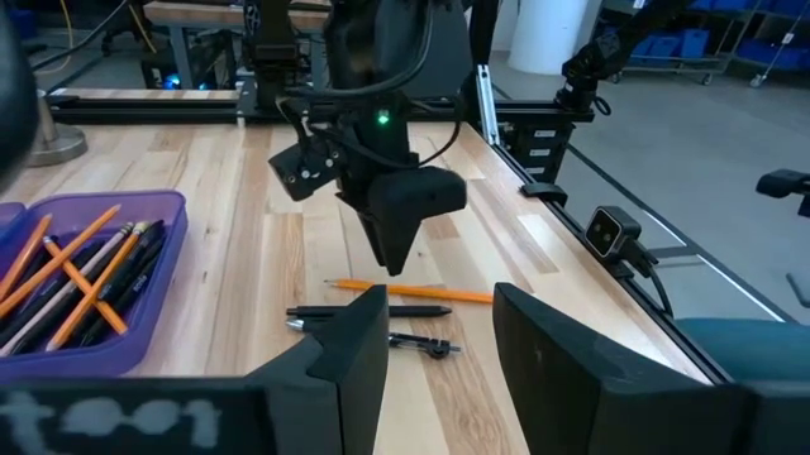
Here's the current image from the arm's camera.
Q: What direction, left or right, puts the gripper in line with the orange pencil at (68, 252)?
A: Left, judging by the image.
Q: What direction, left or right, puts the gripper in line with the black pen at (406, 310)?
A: Left, judging by the image.
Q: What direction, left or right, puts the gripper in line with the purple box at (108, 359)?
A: Left, judging by the image.
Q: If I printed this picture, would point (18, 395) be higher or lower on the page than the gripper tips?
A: Point (18, 395) is lower in the picture.
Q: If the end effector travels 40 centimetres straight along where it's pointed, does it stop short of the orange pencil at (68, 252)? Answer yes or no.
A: no
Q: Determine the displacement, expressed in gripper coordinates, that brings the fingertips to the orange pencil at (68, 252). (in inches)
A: Move 12.4 inches left, 3.4 inches down and 9.4 inches forward.
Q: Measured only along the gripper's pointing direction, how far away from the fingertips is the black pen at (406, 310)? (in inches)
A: About 8.8 inches, forward only.
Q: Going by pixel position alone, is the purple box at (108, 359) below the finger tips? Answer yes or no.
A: Yes.
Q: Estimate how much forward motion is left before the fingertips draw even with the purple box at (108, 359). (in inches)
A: 5.3 inches.
